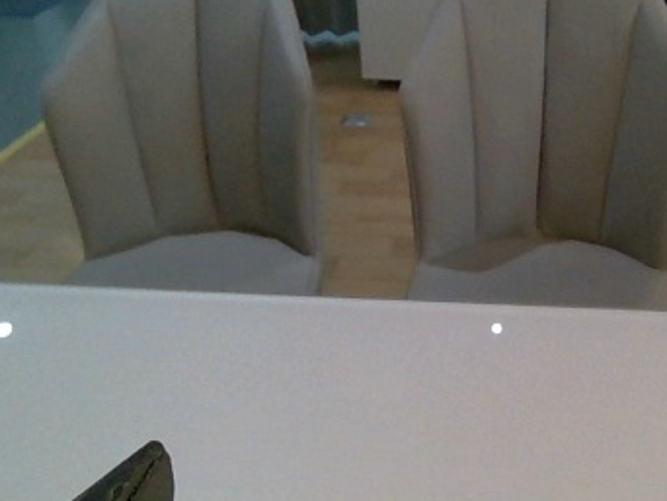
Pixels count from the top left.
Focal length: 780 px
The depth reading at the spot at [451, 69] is 44.0 inches.
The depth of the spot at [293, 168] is 48.6 inches.
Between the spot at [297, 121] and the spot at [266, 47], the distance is 4.5 inches.
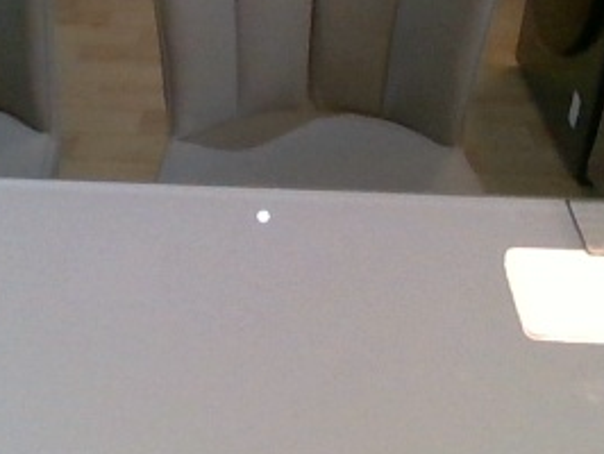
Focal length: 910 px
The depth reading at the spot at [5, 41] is 46.5 inches.
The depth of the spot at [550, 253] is 28.3 inches.
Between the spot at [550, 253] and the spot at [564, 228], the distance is 1.5 inches.
